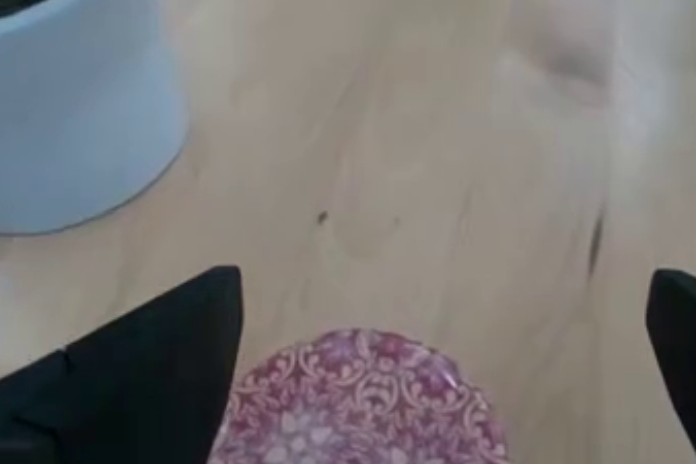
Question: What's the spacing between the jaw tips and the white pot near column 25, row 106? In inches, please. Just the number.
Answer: 6

